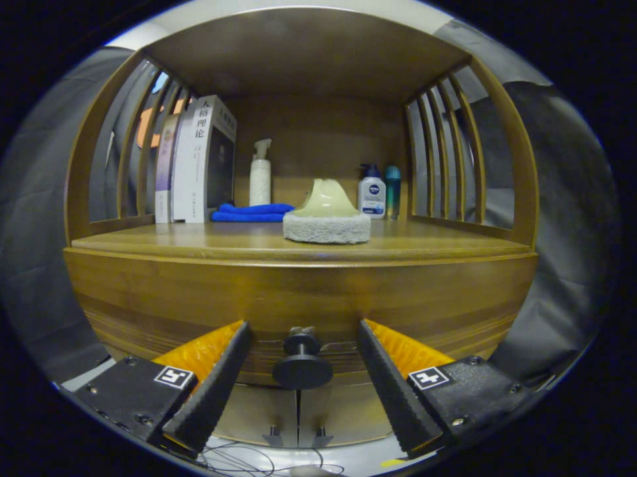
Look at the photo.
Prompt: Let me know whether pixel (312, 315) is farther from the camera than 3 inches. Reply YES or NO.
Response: YES

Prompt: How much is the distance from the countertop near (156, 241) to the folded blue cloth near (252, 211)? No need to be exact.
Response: 8 inches

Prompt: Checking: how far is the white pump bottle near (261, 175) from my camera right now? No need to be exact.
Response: 16 inches

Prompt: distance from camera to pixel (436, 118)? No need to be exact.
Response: 12 inches

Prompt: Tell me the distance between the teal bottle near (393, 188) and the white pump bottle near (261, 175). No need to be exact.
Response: 11 inches

